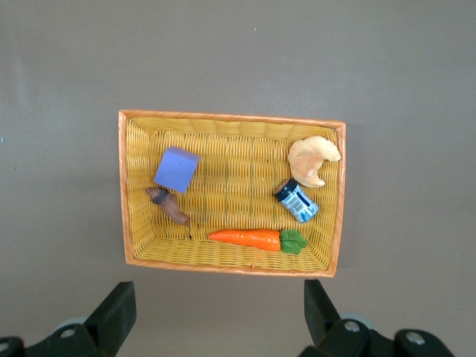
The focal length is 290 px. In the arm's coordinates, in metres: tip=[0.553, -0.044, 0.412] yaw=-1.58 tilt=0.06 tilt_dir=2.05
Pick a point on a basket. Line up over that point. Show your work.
Basket: pixel (242, 149)
Where the gripper would land: (242, 180)
Error right in the picture ≈ 0.000 m
Error up in the picture ≈ 0.061 m
Picture right, in the arm's axes = (cos(yaw), sin(yaw)) = (cos(-1.58), sin(-1.58)) = (-0.009, -1.000)
Picture up, in the arm's axes = (-sin(yaw), cos(yaw)) = (1.000, -0.009)
Move = error right * picture right + error up * picture up = 0.000 * (-0.009, -1.000) + 0.061 * (1.000, -0.009) = (0.061, -0.001) m
New position = tip + move = (0.553, -0.044) + (0.061, -0.001) = (0.614, -0.045) m
Length of the move = sqrt(0.061^2 + (-0.001)^2) = 0.061 m
Lined up before the move (within 0.02 m)? 0.061 >= 0.02, so no
